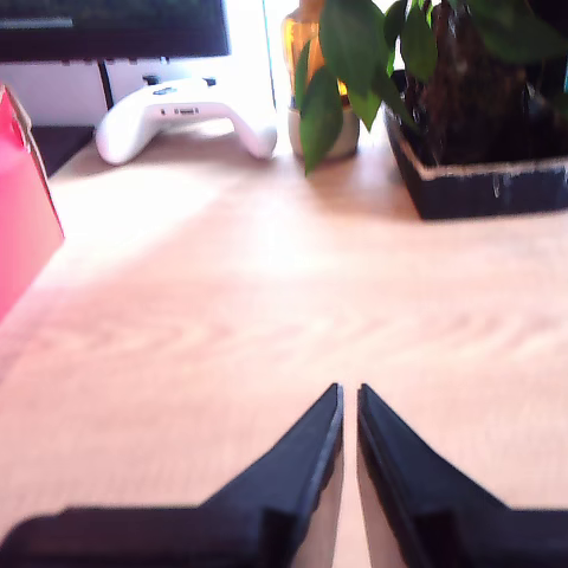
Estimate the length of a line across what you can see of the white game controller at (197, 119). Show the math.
Physical span ~ 13.6 cm
Edges: (99, 124), (257, 116)
Span in the image = sqrt((257 - 99)**2 + (124 - 116)**2) = 158 px
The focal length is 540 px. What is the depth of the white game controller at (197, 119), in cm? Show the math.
Distance from the camera = focal length * physical span / span in the image = 540 * 13.6 / 158 = 46.5 cm
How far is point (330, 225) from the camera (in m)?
0.39
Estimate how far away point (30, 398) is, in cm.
26.7
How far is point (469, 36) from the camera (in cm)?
37.0
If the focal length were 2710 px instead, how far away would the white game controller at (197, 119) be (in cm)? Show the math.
Distance from the camera = focal length * physical span / span in the image = 2710 * 13.6 / 158 = 233.3 cm
